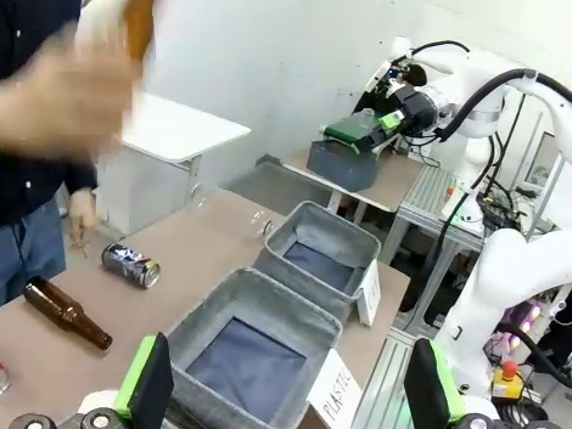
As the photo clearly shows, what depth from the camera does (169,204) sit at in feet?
9.02

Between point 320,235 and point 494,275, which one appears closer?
point 494,275

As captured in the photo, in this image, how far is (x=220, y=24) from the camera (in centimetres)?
257.0

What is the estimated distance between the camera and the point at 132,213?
2.48 m

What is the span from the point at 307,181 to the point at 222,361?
3.34 m

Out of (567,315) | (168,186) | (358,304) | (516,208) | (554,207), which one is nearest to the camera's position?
(358,304)

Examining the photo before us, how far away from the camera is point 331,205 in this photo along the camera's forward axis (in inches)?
85.83

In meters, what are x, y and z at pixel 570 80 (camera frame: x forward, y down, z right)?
(2.779, -1.043, 2.171)

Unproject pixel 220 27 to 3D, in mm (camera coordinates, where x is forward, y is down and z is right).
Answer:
(2585, -1180, -393)

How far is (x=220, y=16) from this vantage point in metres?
2.53

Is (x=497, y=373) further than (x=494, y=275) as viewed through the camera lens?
Yes

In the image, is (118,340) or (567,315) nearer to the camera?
(118,340)

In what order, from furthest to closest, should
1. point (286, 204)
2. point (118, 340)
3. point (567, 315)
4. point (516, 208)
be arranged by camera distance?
1. point (286, 204)
2. point (516, 208)
3. point (567, 315)
4. point (118, 340)

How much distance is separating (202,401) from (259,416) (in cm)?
12.7

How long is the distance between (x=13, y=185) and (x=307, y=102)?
3256 mm

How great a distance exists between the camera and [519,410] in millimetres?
927

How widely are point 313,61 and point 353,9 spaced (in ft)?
1.87

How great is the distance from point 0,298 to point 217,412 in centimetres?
59.4

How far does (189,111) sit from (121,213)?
0.91 m

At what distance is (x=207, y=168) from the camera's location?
325.3 cm

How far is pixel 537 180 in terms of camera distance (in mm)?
2496

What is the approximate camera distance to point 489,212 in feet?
7.11

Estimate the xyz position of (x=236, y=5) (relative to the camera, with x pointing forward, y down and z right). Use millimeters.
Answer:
(2620, -1352, -300)
